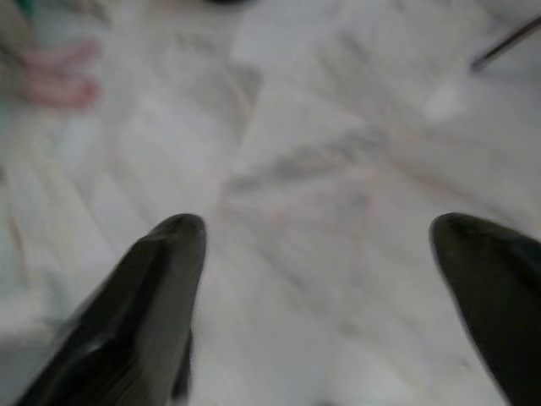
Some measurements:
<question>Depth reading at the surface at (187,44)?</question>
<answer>97.0 cm</answer>
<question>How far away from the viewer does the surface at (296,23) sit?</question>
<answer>93.1 cm</answer>
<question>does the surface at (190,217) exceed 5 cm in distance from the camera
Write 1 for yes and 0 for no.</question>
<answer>1</answer>
